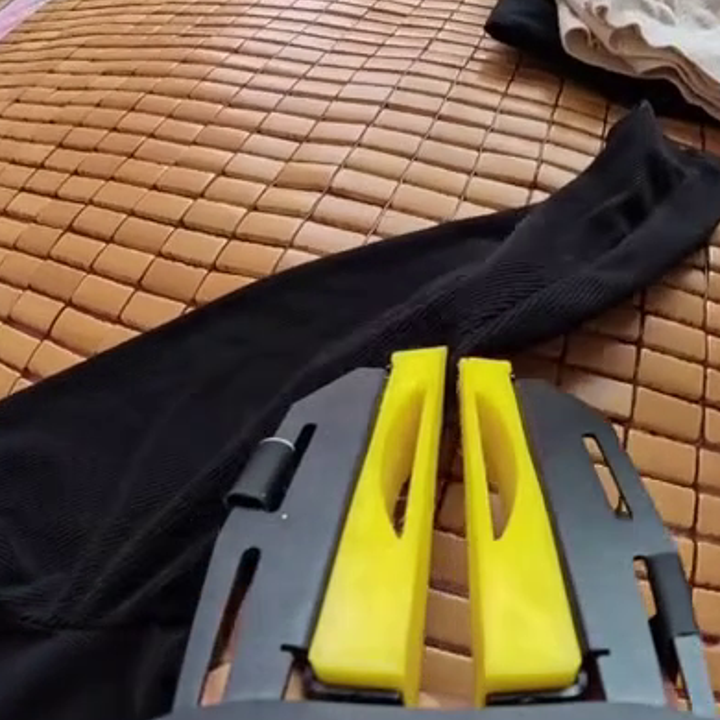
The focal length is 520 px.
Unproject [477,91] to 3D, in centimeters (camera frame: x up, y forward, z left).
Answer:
(25.0, 43.4, -10.1)

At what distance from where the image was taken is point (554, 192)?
34.6cm

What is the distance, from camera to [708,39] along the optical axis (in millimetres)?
383

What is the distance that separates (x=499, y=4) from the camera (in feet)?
1.45

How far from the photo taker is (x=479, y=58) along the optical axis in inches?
18.46

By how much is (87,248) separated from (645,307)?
41.6 centimetres

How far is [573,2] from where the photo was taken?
399mm

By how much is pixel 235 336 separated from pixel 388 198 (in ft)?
0.49

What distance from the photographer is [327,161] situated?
0.40 meters

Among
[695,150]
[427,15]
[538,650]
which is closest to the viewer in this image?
[538,650]

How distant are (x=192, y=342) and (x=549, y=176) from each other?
11.44 inches

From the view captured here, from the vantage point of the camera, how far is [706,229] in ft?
1.07

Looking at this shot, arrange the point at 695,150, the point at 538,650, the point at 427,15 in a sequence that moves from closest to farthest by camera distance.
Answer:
the point at 538,650
the point at 695,150
the point at 427,15

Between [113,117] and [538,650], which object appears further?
[113,117]

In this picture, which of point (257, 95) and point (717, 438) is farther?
point (257, 95)

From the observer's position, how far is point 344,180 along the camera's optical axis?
15.12 inches

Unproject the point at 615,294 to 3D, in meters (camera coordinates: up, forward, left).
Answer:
(0.042, 0.297, -0.159)

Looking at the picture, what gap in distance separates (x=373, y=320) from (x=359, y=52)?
333 millimetres

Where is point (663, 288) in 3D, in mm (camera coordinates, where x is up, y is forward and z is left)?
(51, 322, -213)

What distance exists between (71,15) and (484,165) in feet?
2.26

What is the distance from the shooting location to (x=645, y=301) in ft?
1.04

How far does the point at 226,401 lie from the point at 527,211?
244mm

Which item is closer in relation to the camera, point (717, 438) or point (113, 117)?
point (717, 438)
